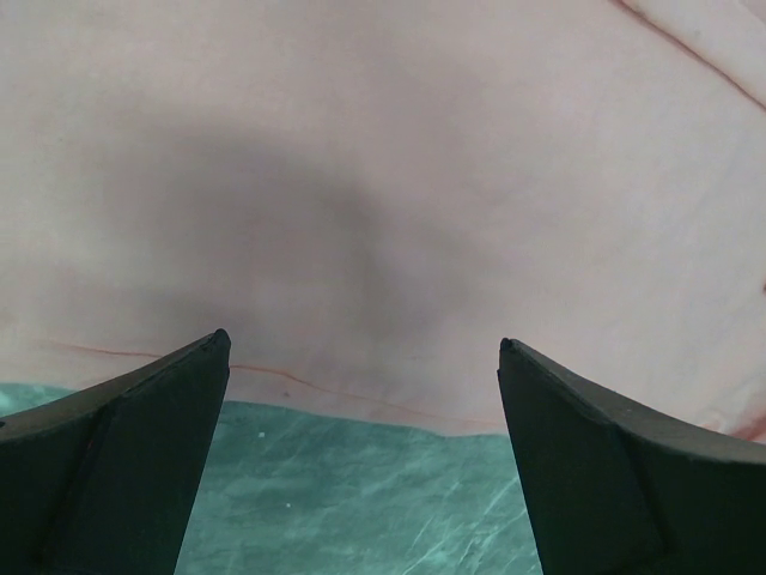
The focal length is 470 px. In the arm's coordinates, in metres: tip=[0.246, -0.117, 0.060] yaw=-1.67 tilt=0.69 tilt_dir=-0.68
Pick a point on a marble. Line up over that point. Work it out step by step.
Marble: pixel (306, 494)
Going straight down, the gripper lands at: (317, 297)
Offset right in the picture ≈ -0.009 m
Offset up in the picture ≈ -0.101 m
Picture right, in the arm's axes = (cos(yaw), sin(yaw)) = (cos(-1.67), sin(-1.67)) = (-0.099, -0.995)
Picture up, in the arm's axes = (-sin(yaw), cos(yaw)) = (0.995, -0.099)
Move = offset right · picture right + offset up · picture up = -0.009 · (-0.099, -0.995) + (-0.101) · (0.995, -0.099) = (-0.100, 0.019) m
New position = tip + move = (0.246, -0.117) + (-0.100, 0.019) = (0.146, -0.098) m
Distance to move = √((-0.100)² + 0.019²) = 0.102 m
Lined up to begin with (within 0.02 m)? 0.102 ≥ 0.02, so no
